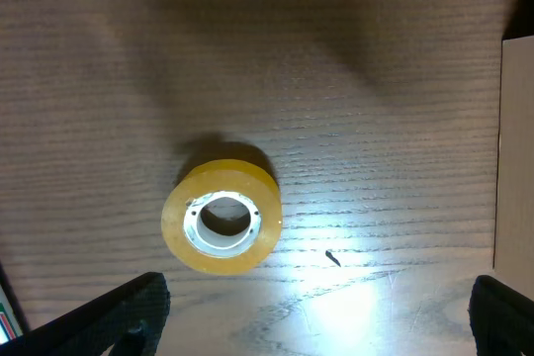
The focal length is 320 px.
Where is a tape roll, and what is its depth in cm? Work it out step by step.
Pixel: (217, 253)
Edge pixels: (162, 217), (281, 217)
Span in the image = 281 - 162 = 119 px
Actual span ≈ 5.4 cm
Depth = focal length × actual span / span in the image = 320 × 5.4 / 119 = 14.5 cm
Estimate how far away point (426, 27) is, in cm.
15.0
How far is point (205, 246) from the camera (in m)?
0.153
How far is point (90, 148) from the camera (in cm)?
14.9
